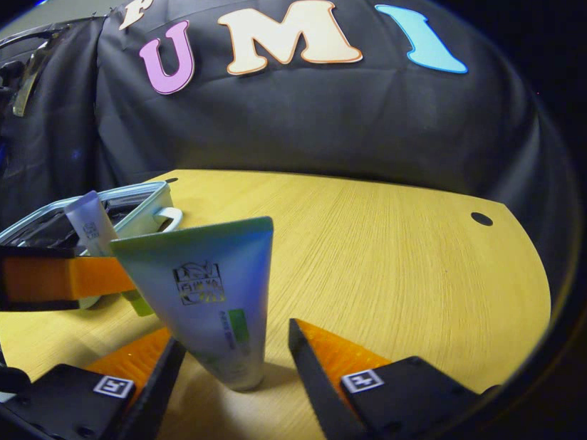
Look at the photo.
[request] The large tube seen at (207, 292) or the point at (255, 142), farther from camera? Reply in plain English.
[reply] The point at (255, 142) is further.
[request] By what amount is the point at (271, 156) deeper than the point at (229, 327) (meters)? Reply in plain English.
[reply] 0.544m more distance.
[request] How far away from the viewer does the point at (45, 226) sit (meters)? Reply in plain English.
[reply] Looks like 0.224m.
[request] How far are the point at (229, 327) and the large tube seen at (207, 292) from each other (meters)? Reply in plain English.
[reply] ~0.026m
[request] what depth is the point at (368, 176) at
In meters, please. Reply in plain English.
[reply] It's 0.564m away.
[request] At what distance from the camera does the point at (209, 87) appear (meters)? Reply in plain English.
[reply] The camera is 0.543m from the point at (209, 87).
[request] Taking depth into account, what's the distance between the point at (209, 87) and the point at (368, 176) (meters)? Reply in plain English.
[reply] I get 0.538m.
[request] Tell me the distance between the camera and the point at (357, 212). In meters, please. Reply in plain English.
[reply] It's about 0.402m away.
